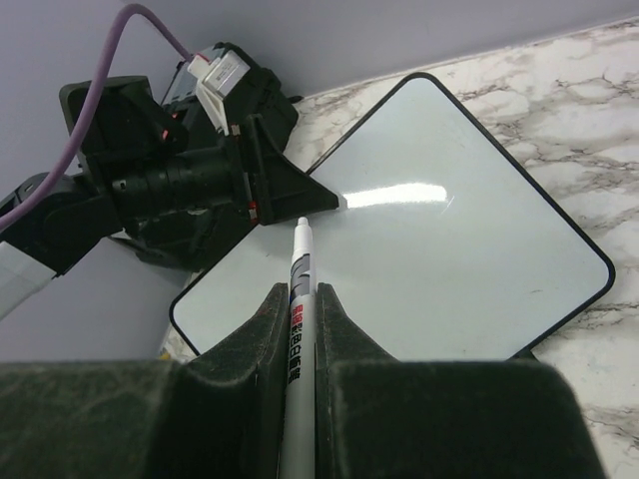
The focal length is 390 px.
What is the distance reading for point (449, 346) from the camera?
42.4cm

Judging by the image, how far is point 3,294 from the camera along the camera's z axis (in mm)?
303

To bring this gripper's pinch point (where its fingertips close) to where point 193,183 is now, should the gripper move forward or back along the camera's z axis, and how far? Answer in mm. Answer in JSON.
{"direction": "forward", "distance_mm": 215}

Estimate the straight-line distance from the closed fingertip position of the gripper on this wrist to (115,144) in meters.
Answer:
0.261

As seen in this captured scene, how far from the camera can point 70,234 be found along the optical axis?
1.032 ft

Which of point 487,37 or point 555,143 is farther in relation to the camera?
point 487,37

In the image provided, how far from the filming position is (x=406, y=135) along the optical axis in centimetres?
43.3

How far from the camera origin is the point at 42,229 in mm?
302

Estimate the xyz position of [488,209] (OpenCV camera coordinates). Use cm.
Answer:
(17.5, -3.4, 41.0)

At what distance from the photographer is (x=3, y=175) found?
616 millimetres

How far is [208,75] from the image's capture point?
349 millimetres

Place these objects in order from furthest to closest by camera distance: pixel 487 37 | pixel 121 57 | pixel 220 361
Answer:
pixel 121 57 → pixel 487 37 → pixel 220 361

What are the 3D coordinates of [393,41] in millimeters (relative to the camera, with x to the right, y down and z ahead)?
(124, -345, 671)

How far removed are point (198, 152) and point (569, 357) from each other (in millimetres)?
428

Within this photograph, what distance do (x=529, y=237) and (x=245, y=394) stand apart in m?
0.420

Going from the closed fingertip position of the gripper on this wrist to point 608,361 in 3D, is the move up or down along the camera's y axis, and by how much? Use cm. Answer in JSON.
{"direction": "down", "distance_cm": 9.8}

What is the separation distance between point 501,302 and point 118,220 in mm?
382

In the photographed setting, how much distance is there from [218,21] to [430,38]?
39.8 cm

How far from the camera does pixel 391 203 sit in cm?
43.9

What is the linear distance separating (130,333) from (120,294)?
0.084m

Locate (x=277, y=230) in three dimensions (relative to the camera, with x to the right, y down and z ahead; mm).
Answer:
(-55, -14, 481)

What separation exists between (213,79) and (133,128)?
83 mm

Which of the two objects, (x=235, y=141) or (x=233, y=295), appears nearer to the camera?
(x=235, y=141)

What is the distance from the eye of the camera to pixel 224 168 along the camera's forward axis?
1.219ft

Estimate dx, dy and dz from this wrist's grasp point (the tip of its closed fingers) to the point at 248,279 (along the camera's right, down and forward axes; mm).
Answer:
(-87, 28, 344)

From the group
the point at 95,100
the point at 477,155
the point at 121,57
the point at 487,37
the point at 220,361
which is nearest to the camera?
the point at 220,361
